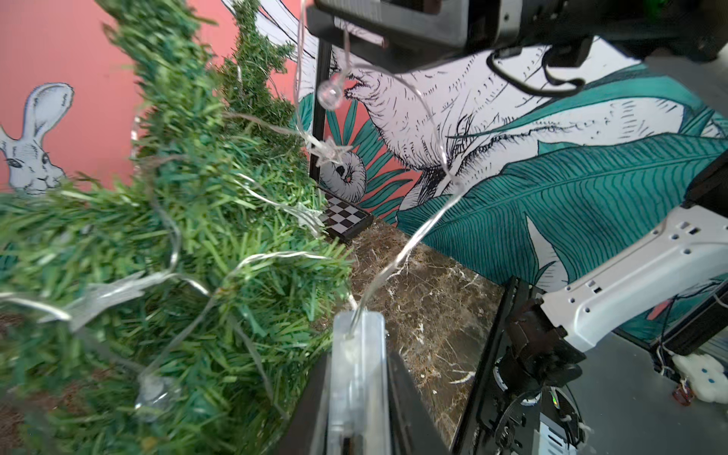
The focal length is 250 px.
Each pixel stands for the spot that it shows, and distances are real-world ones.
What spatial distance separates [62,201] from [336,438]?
152 mm

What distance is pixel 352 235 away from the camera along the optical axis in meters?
0.68

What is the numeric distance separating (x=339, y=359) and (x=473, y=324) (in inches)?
20.74

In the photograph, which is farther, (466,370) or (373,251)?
(373,251)

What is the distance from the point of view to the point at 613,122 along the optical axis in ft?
1.55

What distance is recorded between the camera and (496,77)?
21.99 inches

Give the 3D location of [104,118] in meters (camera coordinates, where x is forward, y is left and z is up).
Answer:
(0.488, 0.486, 0.183)

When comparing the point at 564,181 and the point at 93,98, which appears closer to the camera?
the point at 93,98

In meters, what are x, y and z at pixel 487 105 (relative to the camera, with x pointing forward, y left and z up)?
(0.586, -0.298, 0.249)

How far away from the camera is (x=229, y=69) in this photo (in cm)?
39.2

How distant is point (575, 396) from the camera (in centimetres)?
43.0

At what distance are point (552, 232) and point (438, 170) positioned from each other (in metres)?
0.30

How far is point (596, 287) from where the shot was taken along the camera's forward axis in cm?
32.4

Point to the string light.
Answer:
[409,243]

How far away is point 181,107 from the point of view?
0.394 feet

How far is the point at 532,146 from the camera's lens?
1.834 feet

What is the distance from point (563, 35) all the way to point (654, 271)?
0.28 metres

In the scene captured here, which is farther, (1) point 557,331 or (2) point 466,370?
(2) point 466,370
